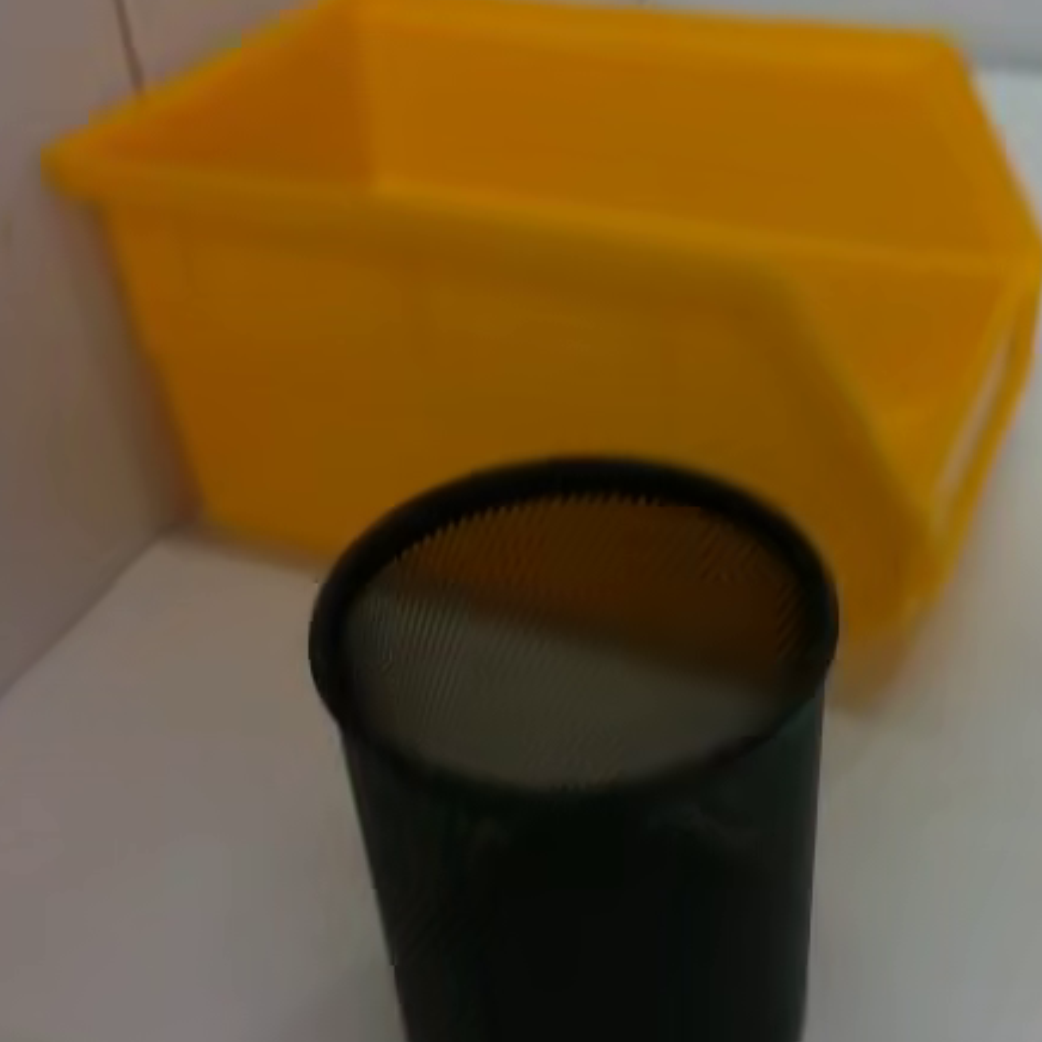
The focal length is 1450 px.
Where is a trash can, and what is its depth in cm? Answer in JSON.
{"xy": [572, 653], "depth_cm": 28.3}
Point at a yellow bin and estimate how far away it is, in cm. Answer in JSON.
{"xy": [436, 235], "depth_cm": 31.5}
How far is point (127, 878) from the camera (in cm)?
32.3
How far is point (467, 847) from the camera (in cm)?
21.0
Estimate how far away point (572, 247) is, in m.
0.301
